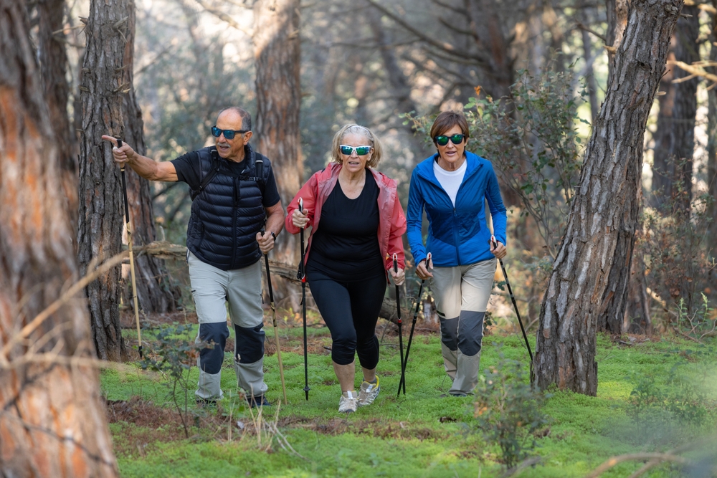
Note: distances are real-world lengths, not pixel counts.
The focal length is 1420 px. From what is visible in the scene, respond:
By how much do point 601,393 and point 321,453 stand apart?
155 inches

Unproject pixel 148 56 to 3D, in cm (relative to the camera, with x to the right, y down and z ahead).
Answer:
(-1005, -876, 6806)

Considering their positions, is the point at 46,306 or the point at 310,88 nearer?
the point at 46,306

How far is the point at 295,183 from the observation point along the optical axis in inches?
884

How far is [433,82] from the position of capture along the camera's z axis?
4753cm

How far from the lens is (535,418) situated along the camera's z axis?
8172 millimetres

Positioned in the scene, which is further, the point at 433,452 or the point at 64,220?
the point at 433,452

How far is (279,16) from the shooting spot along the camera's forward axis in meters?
22.2

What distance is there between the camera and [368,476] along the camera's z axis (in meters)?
7.96

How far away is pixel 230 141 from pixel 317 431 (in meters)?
2.31

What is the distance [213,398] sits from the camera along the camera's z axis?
10.6 m

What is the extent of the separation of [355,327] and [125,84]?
3331 mm

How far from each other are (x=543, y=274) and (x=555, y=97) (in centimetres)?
260

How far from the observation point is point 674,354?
14414mm

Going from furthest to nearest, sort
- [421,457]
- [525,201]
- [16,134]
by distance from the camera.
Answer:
[525,201] → [421,457] → [16,134]

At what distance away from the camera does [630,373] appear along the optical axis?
12.9 metres

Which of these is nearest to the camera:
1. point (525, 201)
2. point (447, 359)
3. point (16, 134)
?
point (16, 134)

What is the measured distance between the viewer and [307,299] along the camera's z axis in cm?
2184

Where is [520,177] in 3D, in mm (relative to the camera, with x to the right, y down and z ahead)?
(1967, -750, 17281)

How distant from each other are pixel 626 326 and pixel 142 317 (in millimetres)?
6173

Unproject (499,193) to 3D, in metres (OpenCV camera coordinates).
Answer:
(1.17, -0.38, 11.78)

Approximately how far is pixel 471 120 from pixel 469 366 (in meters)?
6.35

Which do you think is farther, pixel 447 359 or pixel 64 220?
pixel 447 359
